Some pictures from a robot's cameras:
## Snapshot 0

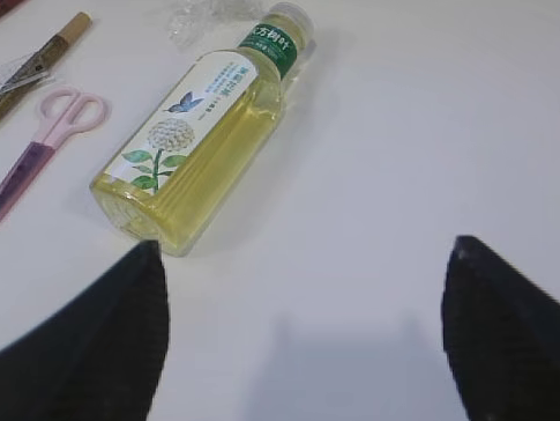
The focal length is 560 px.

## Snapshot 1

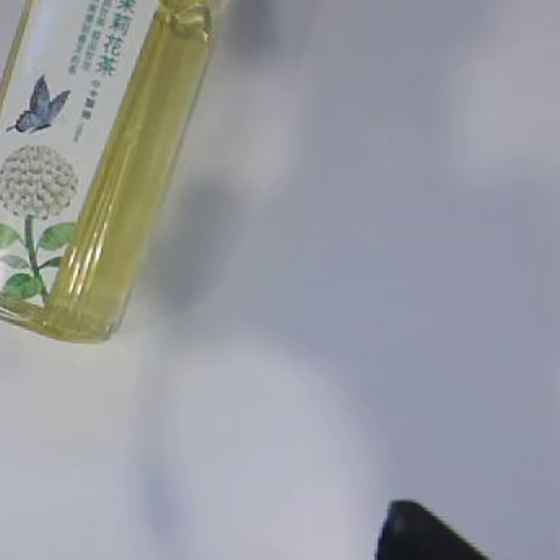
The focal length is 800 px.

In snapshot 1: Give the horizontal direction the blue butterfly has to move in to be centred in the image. right
